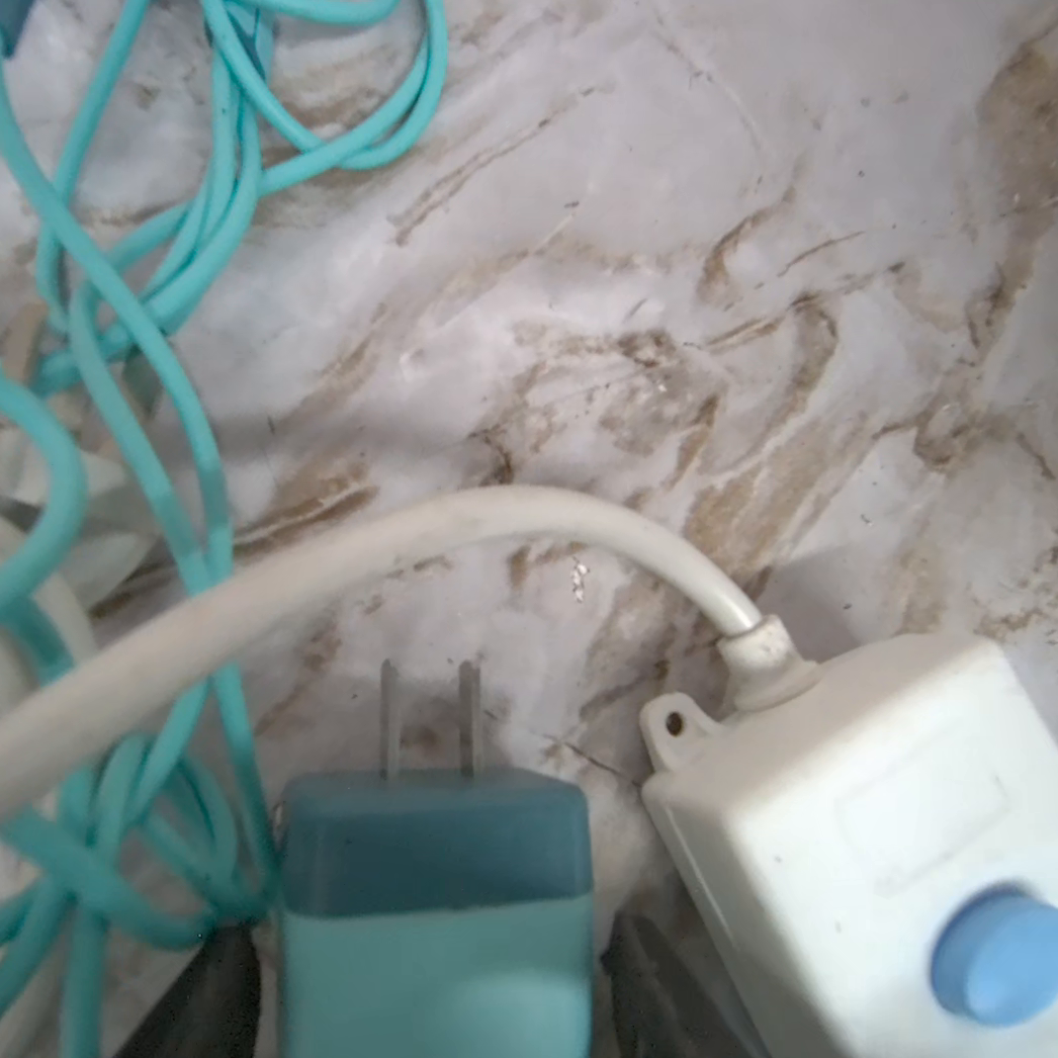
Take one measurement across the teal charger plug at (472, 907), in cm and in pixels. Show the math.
Physical span ≈ 3.8 cm
Edge pixels: (280, 907), (592, 907)
Span in the image = 592 - 280 = 312 px
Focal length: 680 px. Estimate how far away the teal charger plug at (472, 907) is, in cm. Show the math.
Distance from the camera = focal length * physical span / span in the image = 680 * 3.8 / 312 = 8.3 cm
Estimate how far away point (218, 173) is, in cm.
10.8
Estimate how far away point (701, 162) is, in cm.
13.9
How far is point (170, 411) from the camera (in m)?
0.12
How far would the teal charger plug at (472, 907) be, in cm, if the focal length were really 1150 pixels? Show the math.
Distance from the camera = focal length * physical span / span in the image = 1150 * 3.8 / 312 = 14.0 cm
